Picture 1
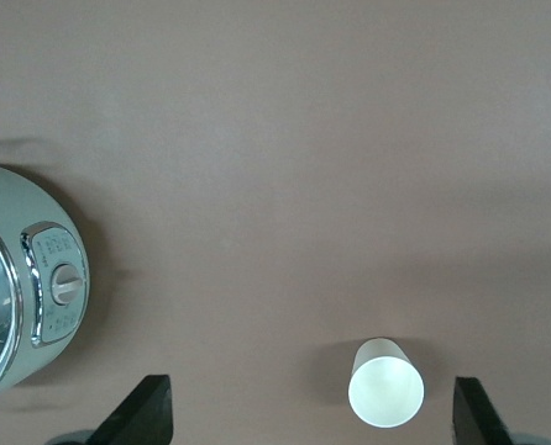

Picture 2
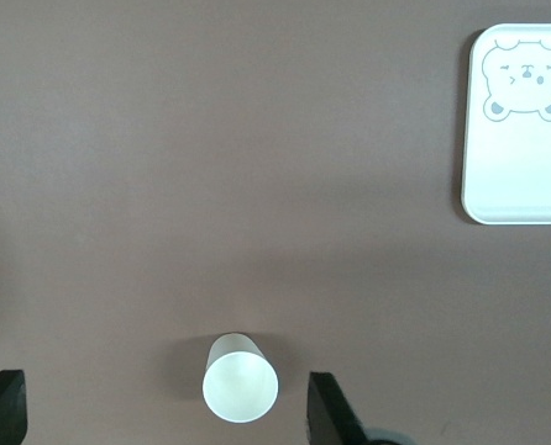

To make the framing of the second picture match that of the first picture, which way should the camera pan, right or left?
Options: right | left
left
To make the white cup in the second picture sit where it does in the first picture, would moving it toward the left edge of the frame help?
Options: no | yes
no
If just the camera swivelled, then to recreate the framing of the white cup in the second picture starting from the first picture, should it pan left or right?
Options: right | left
right
